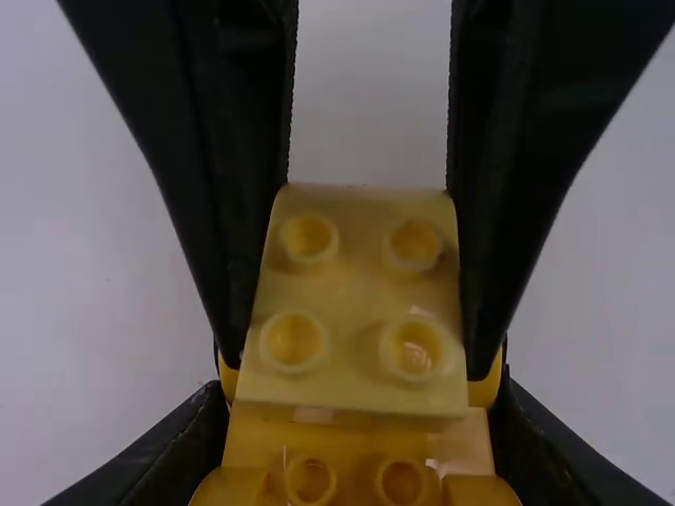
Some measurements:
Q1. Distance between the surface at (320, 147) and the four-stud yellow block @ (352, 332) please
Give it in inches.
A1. 3.7 in

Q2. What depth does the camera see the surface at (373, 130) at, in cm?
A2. 14.7 cm

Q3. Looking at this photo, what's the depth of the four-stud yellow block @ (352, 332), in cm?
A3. 6.4 cm

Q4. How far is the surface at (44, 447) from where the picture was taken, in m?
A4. 0.094 m

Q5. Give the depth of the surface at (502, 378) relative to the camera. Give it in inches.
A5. 3.3 in

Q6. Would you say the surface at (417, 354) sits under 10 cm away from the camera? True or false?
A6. true

